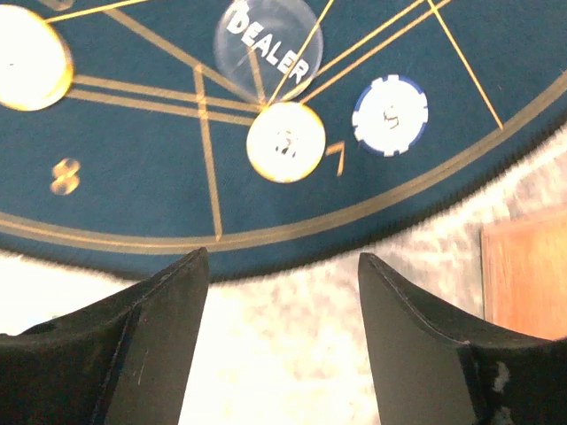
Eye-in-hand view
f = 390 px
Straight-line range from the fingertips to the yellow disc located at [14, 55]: 15.5 cm.
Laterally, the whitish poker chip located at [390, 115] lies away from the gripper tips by 5.4 cm to the right.
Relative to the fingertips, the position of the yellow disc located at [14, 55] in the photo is higher.
